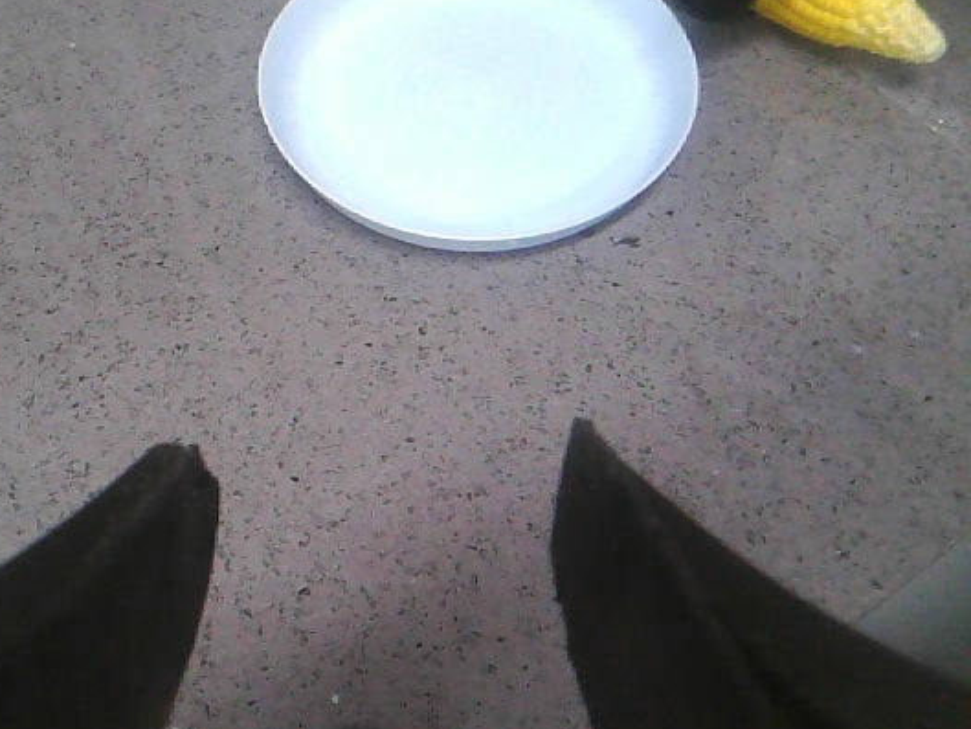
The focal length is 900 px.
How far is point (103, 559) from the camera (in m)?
0.087
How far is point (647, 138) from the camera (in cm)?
37.0
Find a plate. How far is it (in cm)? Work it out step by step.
Location: (479, 89)
Opposite edges: (259, 89), (696, 89)
Apparent size = 696 - 259 = 437 px
True size: about 18.0 cm
Depth = focal length * true size / apparent size = 900 * 18.0 / 437 = 37.1 cm
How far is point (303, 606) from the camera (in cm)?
28.1
